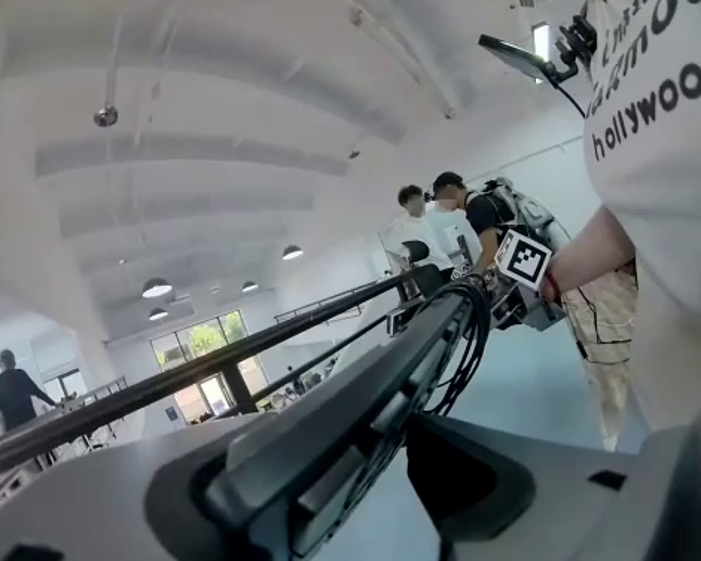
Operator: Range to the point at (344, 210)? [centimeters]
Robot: 547.8 cm
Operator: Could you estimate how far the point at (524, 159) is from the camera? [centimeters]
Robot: 327.9 cm
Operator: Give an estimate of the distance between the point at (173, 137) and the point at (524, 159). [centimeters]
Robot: 545.3 cm
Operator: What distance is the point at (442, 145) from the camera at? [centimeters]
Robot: 387.9 cm
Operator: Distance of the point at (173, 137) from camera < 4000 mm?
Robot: yes
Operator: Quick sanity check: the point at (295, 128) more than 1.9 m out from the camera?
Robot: yes
